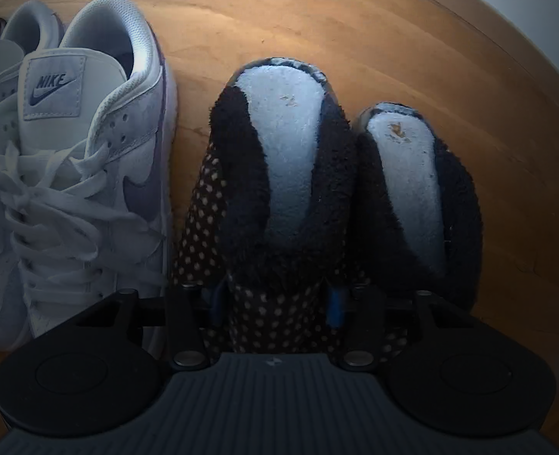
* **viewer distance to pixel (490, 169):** 26.6 cm
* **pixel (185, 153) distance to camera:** 20.8 cm
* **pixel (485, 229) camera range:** 25.3 cm
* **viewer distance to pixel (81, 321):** 6.6 cm
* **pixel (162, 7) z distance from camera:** 22.1 cm
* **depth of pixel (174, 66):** 21.1 cm
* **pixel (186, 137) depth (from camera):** 20.8 cm
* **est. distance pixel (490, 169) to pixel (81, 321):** 37.8 cm
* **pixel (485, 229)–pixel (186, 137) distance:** 30.9 cm
